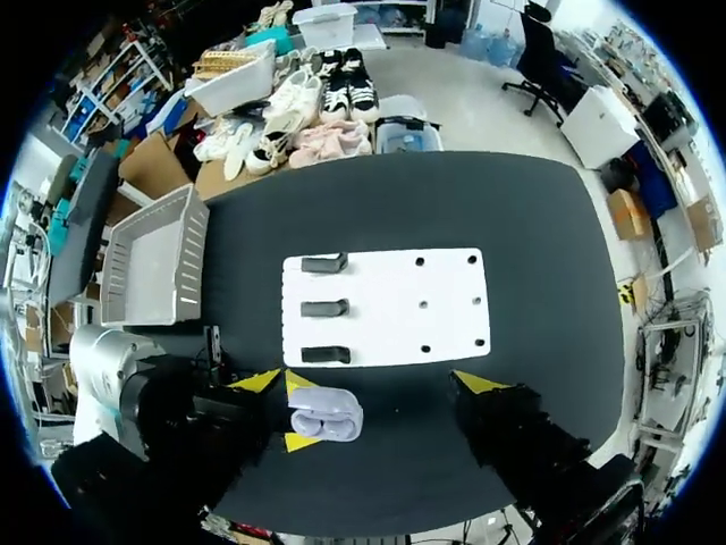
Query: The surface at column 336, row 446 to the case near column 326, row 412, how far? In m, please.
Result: 0.232m
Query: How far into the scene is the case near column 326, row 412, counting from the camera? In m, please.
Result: 0.136m
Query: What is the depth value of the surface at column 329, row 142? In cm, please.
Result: 57.9cm
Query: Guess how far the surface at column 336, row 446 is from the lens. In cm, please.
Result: 30.0cm
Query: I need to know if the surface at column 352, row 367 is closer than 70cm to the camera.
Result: Yes
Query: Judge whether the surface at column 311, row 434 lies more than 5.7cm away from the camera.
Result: Yes
